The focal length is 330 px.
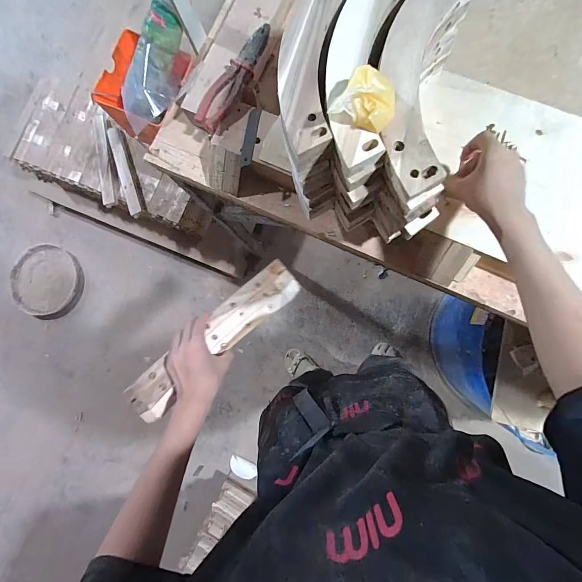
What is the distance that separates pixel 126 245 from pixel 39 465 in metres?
0.99

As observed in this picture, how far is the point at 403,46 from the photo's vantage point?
12.94 inches

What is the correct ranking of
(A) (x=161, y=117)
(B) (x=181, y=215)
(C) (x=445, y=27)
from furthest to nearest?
(B) (x=181, y=215) > (A) (x=161, y=117) > (C) (x=445, y=27)

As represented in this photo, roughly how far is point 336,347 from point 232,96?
994mm

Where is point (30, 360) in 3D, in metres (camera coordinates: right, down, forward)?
(-1.143, 0.303, 1.424)

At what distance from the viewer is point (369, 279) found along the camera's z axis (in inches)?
51.92

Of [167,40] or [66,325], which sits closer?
[167,40]

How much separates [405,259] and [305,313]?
0.83m

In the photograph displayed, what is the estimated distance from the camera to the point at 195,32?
22.09 inches

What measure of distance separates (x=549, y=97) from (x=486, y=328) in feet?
1.69

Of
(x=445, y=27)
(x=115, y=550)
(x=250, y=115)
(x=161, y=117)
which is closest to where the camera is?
(x=115, y=550)

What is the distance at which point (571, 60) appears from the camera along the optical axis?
51.3 centimetres

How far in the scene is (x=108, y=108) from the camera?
1.966 ft

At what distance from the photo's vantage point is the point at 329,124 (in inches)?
12.88

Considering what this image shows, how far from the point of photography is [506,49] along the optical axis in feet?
1.74

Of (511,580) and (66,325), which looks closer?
(511,580)

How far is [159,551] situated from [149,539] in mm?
19

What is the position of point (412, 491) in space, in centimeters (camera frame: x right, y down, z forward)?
(8.5, 14.1, 22.8)

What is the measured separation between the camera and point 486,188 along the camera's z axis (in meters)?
0.36

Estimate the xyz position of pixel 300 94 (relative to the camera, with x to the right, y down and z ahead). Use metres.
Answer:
(0.009, -0.202, 0.335)

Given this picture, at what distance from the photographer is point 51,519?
4.379ft

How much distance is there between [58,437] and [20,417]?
0.633ft

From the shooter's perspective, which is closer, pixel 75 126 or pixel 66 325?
pixel 75 126
